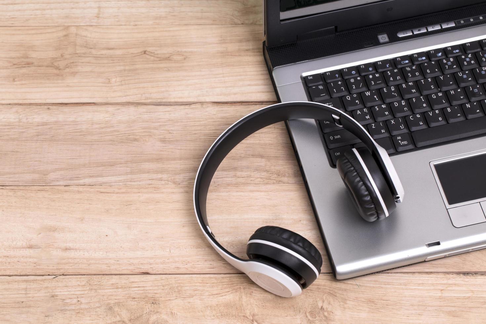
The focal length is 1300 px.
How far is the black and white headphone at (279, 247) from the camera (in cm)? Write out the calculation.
Edge pixels: (218, 253), (362, 126)
Actual span across the line of sight ≈ 17.7 cm
Span in the image = √((362 - 218)² + (253 - 126)²) = 192 px
Depth = focal length · actual span / span in the image = 1300 · 17.7 / 192 = 119.8 cm
